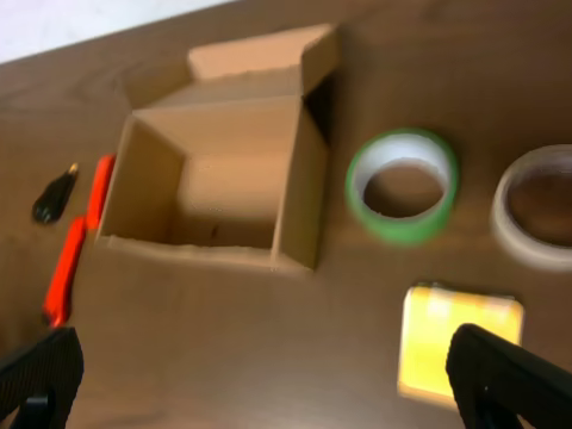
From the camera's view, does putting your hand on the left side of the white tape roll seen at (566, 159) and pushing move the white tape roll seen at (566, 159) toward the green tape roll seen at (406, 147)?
no
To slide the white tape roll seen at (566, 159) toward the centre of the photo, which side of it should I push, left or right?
right
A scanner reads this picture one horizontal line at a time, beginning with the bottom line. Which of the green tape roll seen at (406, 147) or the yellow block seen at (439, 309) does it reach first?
the yellow block
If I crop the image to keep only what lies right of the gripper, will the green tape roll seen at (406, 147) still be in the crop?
yes
